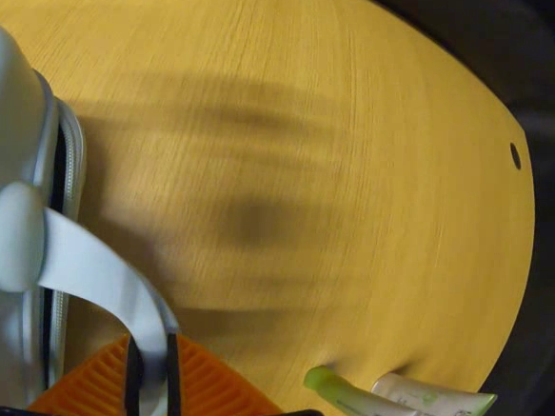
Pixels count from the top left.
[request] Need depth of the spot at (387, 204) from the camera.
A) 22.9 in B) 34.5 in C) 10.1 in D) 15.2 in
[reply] C)
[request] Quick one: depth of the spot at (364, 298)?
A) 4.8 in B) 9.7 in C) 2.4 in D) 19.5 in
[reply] B)
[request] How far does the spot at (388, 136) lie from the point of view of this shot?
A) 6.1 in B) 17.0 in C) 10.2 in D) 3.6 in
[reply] C)
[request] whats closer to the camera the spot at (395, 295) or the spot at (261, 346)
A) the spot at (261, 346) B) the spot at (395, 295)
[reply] A)
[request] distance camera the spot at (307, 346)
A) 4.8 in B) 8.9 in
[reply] B)
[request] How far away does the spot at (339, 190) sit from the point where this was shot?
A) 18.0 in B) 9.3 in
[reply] B)
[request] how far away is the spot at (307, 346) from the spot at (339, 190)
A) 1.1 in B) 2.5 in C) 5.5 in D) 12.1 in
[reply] C)
